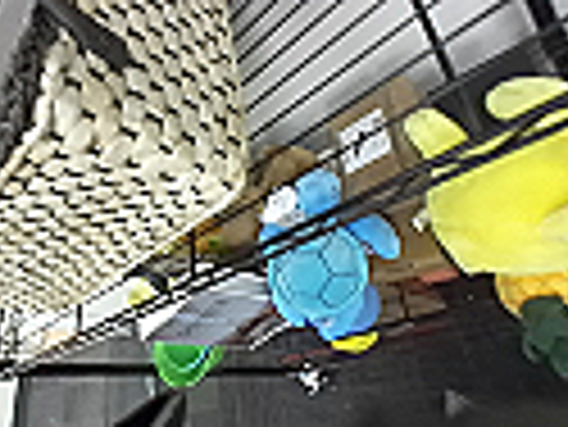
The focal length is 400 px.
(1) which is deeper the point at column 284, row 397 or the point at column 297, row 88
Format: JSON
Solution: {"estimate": "point at column 284, row 397"}
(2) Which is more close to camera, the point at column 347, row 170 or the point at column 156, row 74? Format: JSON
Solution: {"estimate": "point at column 156, row 74"}
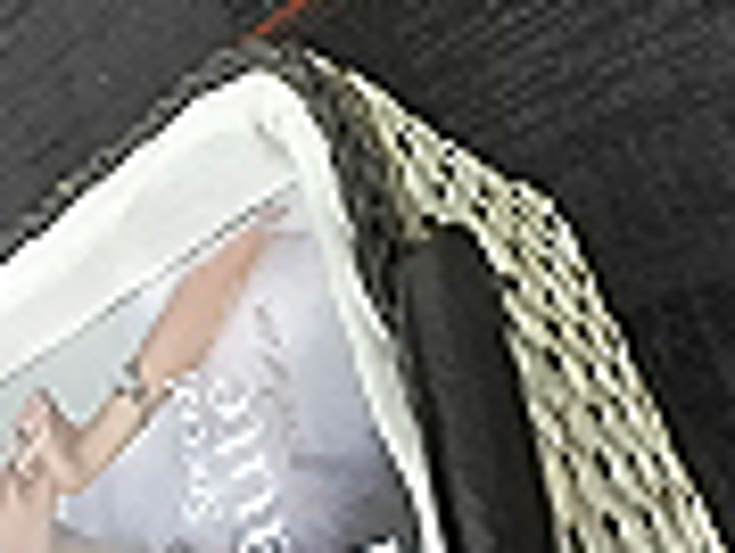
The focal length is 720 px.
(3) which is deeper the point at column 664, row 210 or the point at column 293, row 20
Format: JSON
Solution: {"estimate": "point at column 293, row 20"}
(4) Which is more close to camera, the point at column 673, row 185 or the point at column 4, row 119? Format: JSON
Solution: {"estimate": "point at column 673, row 185"}
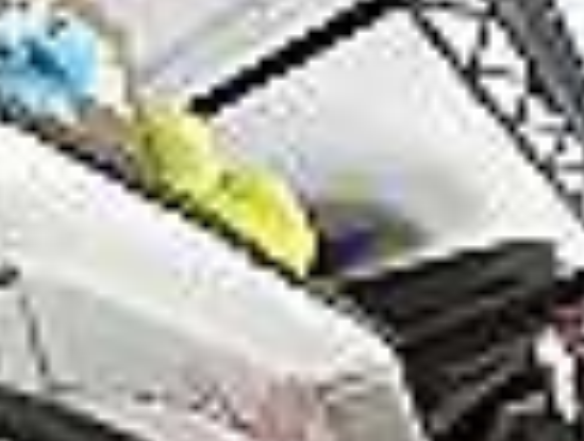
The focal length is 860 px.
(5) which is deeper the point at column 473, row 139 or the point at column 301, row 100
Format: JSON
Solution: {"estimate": "point at column 473, row 139"}
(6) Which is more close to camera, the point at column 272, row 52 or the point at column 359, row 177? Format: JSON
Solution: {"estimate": "point at column 272, row 52"}
